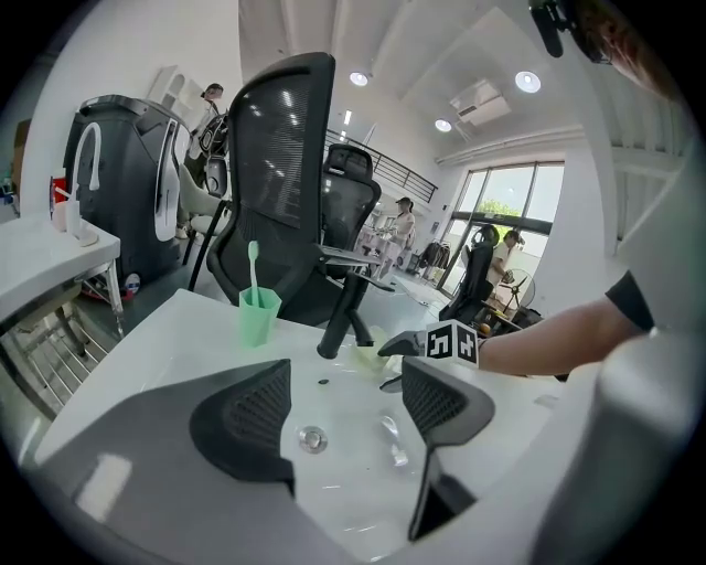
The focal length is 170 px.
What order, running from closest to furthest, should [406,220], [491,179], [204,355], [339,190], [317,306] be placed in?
1. [204,355]
2. [317,306]
3. [339,190]
4. [406,220]
5. [491,179]

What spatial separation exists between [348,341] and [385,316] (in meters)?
1.474

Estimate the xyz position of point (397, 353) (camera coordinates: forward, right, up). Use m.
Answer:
(0.301, 0.095, -0.145)

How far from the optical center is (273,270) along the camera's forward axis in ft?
1.249

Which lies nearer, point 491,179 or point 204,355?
point 204,355

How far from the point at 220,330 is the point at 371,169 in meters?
0.992

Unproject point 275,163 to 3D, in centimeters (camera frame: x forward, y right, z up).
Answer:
(28.6, -15.1, 23.7)

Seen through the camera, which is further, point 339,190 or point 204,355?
point 339,190

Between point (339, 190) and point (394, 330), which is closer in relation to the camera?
point (339, 190)

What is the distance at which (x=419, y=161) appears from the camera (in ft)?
17.001

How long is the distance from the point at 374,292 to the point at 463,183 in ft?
18.697

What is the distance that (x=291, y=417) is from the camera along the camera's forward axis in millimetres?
185

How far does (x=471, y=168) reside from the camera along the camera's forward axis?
4411 millimetres

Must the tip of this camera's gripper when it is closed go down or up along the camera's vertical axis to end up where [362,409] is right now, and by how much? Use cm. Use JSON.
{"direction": "down", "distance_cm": 16.6}

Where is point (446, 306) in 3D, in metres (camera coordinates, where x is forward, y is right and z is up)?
(1.182, 0.757, -0.212)

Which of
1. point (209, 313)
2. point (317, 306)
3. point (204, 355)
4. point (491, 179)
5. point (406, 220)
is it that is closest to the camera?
point (204, 355)

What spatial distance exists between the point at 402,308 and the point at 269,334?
213.8cm

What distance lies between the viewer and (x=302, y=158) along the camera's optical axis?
0.798ft

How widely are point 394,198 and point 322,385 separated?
6505mm

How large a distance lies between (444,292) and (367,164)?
4752 millimetres

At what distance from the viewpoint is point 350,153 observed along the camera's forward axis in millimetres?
780

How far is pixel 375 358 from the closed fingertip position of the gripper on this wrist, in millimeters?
279

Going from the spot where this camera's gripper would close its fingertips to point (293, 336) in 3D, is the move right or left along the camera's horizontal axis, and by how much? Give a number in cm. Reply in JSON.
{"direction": "left", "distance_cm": 12.2}

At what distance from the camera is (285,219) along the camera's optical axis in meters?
0.338

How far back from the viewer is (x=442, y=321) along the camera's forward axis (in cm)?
24.8

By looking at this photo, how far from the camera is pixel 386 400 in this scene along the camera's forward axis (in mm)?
269

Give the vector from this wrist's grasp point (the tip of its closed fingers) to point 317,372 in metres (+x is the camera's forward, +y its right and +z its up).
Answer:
(0.167, -0.066, -0.116)
